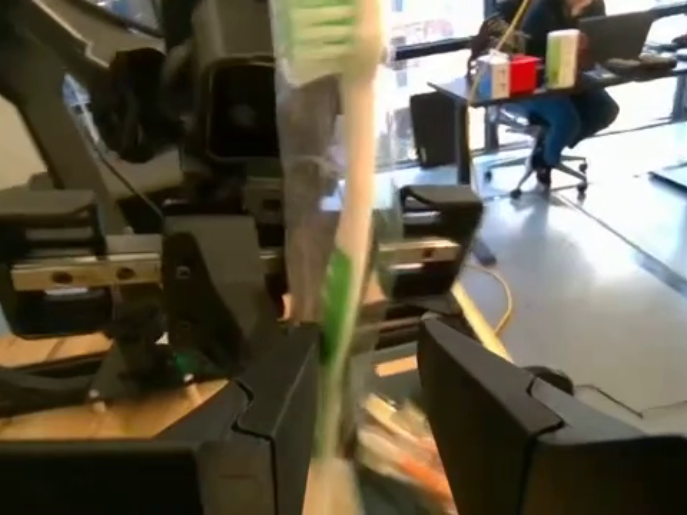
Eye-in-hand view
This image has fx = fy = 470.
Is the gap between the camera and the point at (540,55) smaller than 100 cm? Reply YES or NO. NO.
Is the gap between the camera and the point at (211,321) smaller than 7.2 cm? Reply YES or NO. NO.
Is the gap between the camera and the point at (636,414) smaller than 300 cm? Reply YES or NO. YES.
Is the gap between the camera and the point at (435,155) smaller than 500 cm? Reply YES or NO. YES.
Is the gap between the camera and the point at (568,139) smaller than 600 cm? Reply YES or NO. YES.
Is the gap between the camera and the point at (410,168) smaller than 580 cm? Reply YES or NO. YES.
